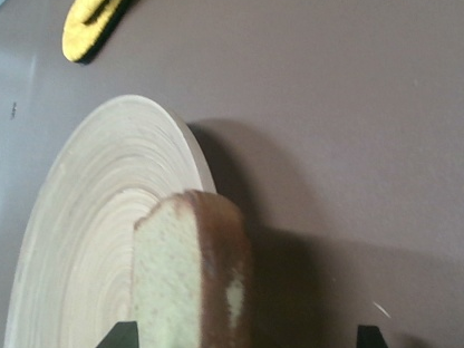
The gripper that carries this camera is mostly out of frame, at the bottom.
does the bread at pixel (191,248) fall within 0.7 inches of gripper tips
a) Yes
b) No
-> b)
